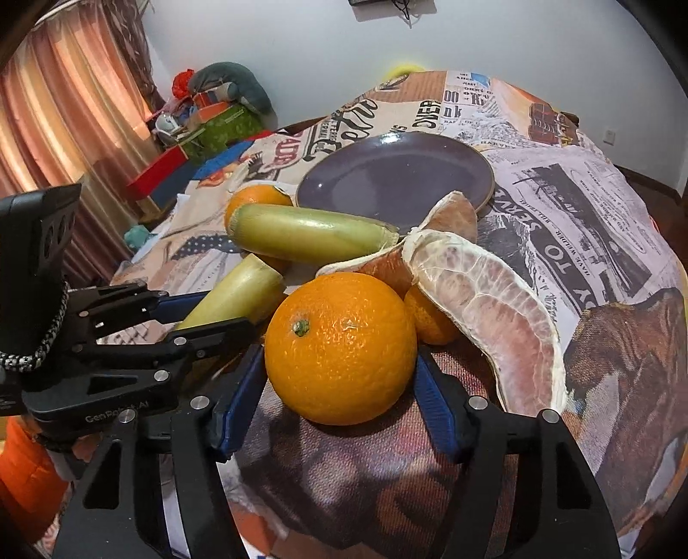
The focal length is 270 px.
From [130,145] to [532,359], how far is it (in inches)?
78.11

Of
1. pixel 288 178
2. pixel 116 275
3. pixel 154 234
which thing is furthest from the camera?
pixel 154 234

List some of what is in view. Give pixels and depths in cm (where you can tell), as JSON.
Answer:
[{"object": "curtain", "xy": [64, 116]}, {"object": "small orange", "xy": [430, 318], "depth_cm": 11.9}]

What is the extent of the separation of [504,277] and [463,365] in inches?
1.88

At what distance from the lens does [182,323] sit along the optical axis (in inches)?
5.92

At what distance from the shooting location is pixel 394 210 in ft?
0.718

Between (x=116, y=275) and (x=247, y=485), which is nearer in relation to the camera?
(x=247, y=485)

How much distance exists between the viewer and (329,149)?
347 mm

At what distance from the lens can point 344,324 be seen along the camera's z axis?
8.9 cm

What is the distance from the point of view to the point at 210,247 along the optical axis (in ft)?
0.843

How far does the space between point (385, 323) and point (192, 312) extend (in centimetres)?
12.8

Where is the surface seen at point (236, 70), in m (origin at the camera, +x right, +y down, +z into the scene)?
(-0.604, -1.296, 1.128)

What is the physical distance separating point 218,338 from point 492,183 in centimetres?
23.7

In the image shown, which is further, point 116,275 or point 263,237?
point 116,275

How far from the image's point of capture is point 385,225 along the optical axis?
0.516 feet

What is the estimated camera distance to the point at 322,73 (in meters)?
1.168

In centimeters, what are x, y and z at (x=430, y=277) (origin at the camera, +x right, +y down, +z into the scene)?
(4.1, -0.3, 11.1)

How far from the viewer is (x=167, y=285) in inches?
9.67
